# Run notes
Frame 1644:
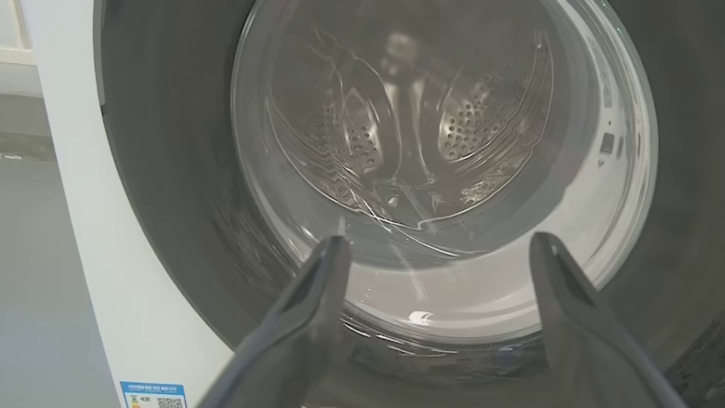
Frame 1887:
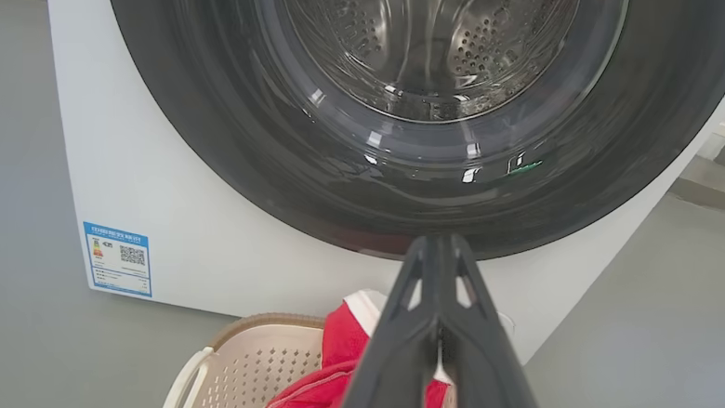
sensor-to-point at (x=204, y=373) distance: 407 millimeters
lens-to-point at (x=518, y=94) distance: 375 millimeters
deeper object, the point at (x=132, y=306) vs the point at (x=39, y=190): the point at (x=39, y=190)
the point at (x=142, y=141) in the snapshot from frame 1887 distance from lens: 429 millimeters
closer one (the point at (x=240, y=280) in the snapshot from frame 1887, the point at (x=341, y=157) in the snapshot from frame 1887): the point at (x=341, y=157) in the snapshot from frame 1887
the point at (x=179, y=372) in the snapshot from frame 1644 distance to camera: 504 millimeters
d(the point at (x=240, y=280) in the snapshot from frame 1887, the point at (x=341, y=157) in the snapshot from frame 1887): 216 millimeters
